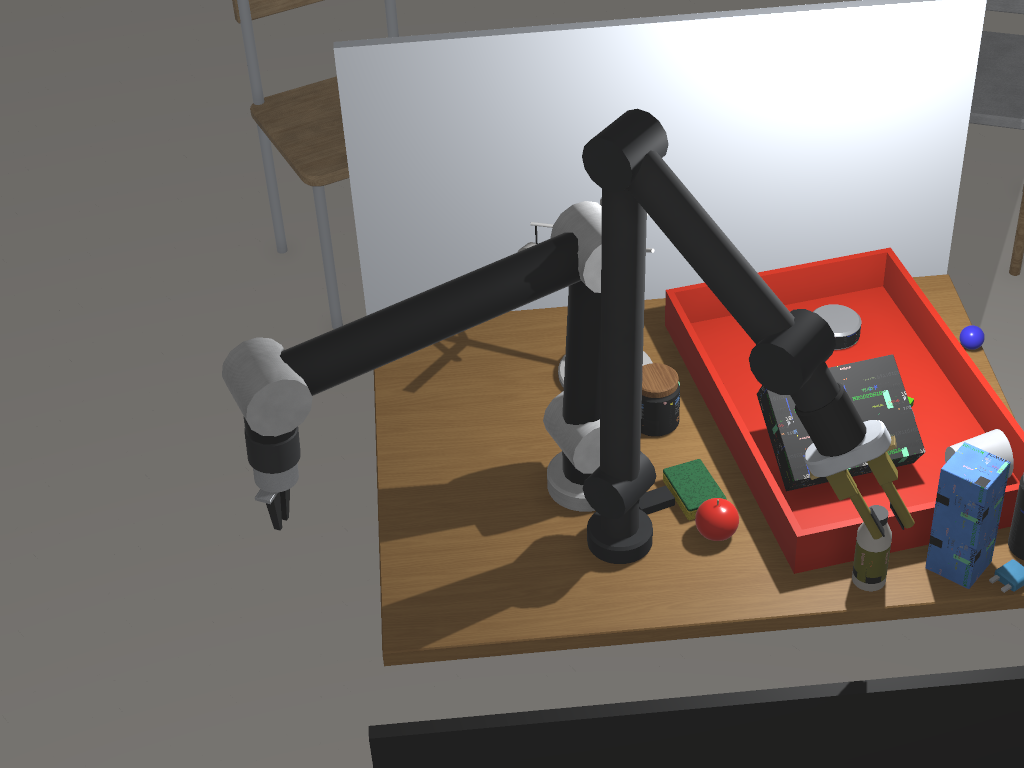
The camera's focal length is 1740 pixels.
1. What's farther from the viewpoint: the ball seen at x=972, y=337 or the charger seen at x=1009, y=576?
ball
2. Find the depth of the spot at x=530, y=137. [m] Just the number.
2.81
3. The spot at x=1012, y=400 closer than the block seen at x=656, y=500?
No
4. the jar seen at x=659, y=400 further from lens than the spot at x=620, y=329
Yes
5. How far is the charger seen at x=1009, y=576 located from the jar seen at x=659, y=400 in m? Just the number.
0.58
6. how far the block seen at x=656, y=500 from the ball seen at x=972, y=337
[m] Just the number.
0.63
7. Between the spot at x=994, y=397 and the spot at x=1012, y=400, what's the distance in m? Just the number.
1.50
